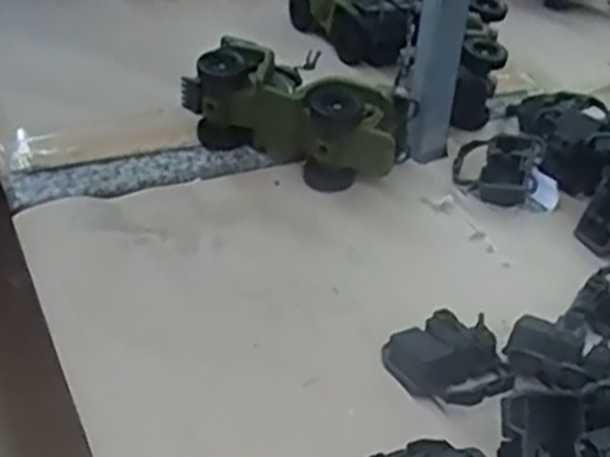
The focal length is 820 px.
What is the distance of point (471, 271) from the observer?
0.626 metres

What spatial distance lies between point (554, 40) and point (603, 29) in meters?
0.099

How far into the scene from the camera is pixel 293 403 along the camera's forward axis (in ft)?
1.666

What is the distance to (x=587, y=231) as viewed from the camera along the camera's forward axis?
66.5 centimetres

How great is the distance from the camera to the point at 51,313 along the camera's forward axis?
586 millimetres

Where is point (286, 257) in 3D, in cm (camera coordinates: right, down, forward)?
(-1.4, 2.2, 62.3)

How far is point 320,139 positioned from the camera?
708 millimetres

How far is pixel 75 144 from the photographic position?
0.742m

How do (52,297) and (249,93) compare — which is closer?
(52,297)

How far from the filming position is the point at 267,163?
29.95 inches

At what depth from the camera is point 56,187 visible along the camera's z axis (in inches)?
27.29

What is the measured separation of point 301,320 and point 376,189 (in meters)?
0.191

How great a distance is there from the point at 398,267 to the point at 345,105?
148 mm

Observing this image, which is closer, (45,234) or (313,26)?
(45,234)

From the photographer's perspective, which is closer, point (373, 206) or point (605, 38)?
point (373, 206)

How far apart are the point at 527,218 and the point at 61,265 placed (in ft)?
1.254

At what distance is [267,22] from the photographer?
113.2cm

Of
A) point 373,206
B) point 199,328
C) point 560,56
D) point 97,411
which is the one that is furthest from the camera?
point 560,56

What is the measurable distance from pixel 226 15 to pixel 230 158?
1.444 feet

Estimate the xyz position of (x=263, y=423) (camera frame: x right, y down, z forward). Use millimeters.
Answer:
(-24, 115, 485)

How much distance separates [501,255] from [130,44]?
63.2 cm

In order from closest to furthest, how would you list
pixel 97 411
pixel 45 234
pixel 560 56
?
pixel 97 411 < pixel 45 234 < pixel 560 56

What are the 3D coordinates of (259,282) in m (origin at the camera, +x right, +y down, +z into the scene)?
(-0.033, 0.039, 0.597)
